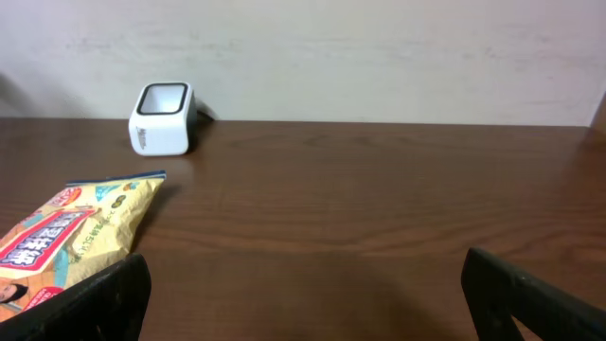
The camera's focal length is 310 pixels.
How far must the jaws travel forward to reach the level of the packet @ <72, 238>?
approx. 6.4 in
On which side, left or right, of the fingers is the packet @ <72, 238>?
left
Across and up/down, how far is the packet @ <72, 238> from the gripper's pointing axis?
8.6 in to the left, then 4.3 in down
